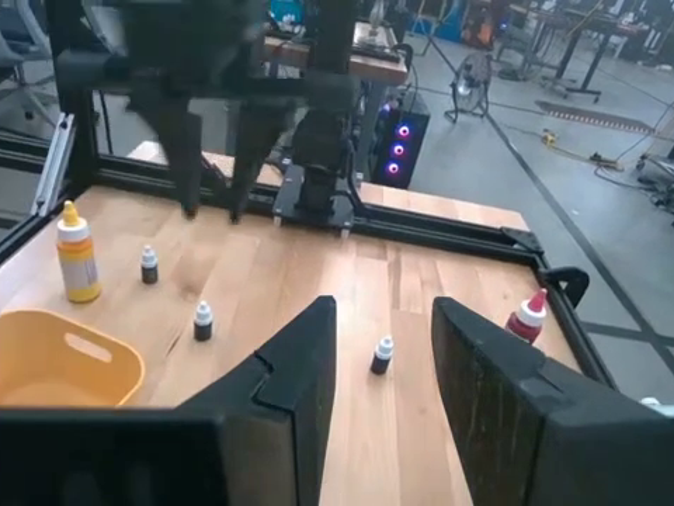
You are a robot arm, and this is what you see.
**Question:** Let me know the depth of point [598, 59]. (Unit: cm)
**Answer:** 521.0 cm, roughly.

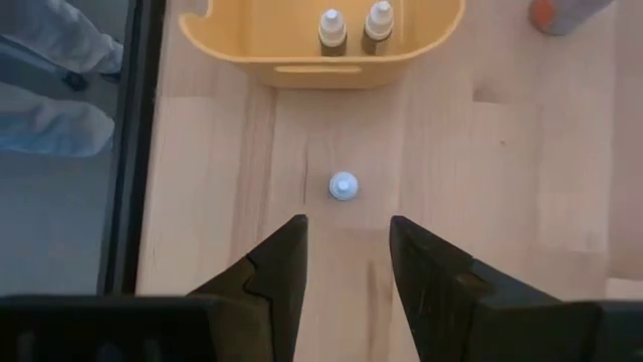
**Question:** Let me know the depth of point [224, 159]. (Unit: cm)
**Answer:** 23.8 cm, roughly.

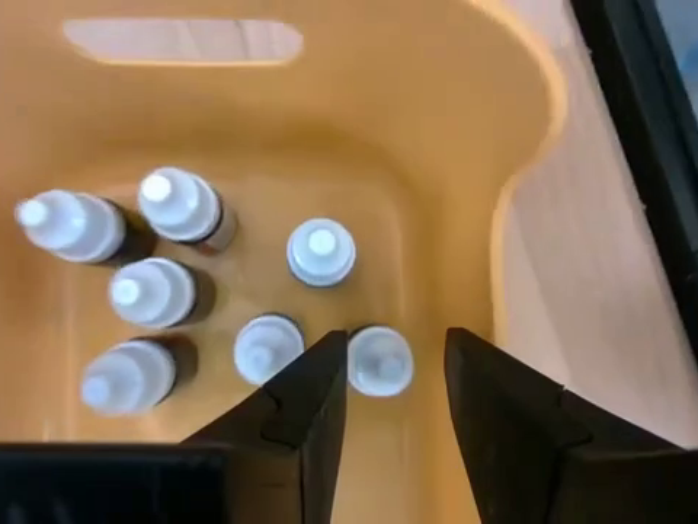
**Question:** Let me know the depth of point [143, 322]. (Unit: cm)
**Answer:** 11.5 cm, roughly.

